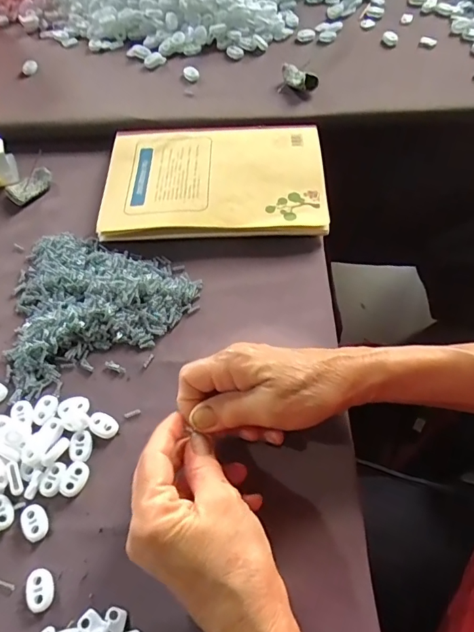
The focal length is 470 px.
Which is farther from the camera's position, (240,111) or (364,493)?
(240,111)

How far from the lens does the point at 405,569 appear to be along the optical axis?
376 millimetres

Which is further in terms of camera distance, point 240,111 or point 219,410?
point 240,111

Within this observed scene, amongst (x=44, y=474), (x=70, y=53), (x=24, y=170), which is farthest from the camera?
(x=70, y=53)

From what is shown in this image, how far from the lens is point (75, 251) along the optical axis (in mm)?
417

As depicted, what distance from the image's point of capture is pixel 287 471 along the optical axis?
317mm

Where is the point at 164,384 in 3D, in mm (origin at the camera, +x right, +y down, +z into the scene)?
(-54, 52, 351)

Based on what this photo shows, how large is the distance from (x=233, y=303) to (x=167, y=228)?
92 millimetres

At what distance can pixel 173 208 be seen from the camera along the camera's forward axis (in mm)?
425

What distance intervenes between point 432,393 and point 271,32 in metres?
0.490

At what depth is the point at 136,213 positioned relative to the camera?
428 millimetres

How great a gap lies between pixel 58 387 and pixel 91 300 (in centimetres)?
7.2

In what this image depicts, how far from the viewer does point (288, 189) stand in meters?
0.436

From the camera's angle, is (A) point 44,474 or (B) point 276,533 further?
(A) point 44,474

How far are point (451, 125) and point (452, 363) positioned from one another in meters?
0.328

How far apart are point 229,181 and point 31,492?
0.303 metres

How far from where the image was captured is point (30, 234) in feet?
1.463

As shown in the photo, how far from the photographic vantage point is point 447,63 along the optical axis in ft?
1.750

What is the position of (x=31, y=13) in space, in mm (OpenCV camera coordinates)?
(-274, -403, 624)

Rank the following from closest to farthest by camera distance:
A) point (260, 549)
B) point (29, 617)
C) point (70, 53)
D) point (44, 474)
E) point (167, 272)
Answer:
point (260, 549)
point (29, 617)
point (44, 474)
point (167, 272)
point (70, 53)

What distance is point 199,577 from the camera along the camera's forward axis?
22.6 centimetres

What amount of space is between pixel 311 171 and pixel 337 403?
25.1cm

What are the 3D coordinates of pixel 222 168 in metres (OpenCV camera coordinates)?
(-0.014, -0.140, 0.445)
